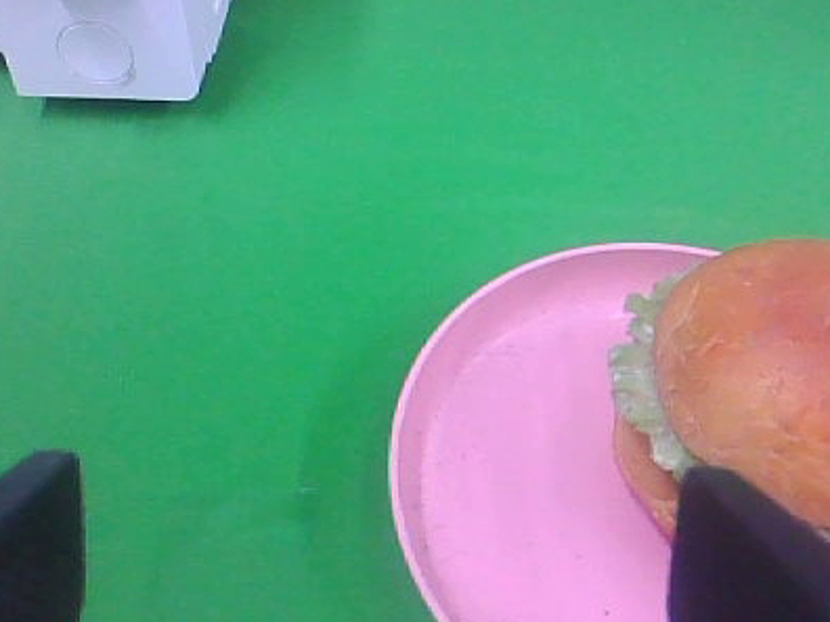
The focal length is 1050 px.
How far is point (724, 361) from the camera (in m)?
0.311
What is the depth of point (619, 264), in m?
0.424
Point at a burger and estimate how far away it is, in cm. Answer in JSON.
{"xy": [799, 365], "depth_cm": 30.3}
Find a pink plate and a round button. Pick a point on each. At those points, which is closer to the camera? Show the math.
Pink plate: at (535, 558), depth ≈ 36.2 cm
Round button: at (91, 47), depth ≈ 49.7 cm
Comparison: 36.2 < 49.7
Closer to the camera: pink plate
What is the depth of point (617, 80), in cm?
53.7
